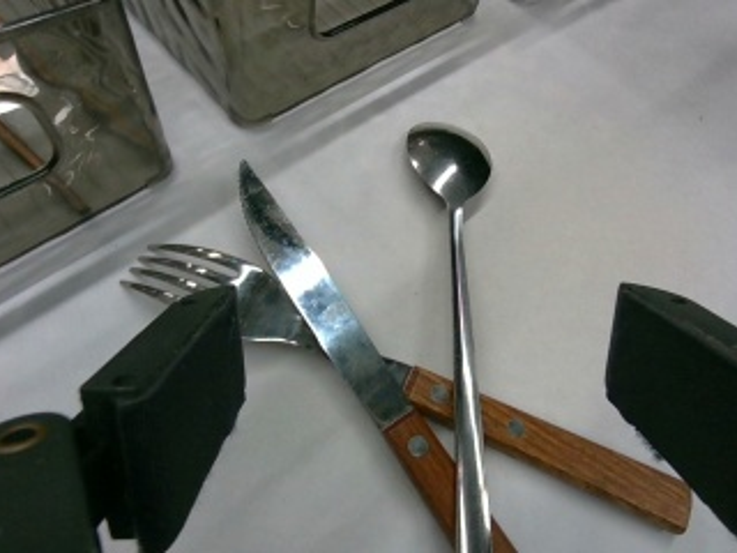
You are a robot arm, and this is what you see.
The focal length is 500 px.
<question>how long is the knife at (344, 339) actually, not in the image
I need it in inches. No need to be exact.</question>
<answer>approx. 5 inches</answer>
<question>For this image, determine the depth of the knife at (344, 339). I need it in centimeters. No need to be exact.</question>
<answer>approx. 16 centimeters</answer>
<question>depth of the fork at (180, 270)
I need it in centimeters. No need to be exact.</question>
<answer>approx. 17 centimeters</answer>
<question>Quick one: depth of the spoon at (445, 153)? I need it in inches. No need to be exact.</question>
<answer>approx. 8 inches</answer>
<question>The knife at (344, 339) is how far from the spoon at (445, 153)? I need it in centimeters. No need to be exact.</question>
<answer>approx. 10 centimeters</answer>
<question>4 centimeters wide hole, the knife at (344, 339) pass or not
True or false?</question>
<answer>true</answer>
